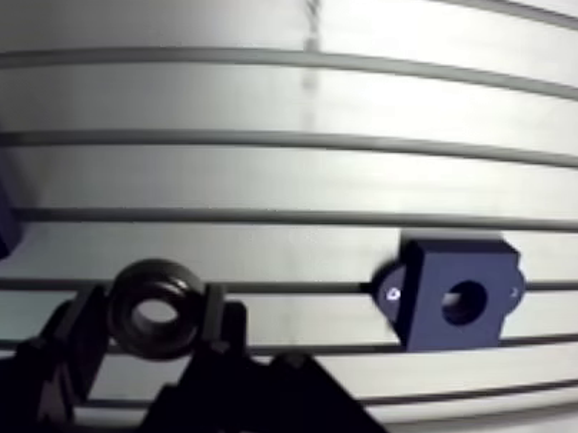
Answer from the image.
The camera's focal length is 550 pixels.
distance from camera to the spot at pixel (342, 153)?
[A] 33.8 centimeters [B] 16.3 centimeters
A
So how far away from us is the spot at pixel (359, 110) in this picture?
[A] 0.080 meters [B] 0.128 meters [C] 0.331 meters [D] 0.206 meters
C
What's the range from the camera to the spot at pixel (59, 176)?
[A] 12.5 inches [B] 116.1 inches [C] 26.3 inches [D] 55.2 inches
A
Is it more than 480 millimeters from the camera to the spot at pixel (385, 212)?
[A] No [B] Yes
A
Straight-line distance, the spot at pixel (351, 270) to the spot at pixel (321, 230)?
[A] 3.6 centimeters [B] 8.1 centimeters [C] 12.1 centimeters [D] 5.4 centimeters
A
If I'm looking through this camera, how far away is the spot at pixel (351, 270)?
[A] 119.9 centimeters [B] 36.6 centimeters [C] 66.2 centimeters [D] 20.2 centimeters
B
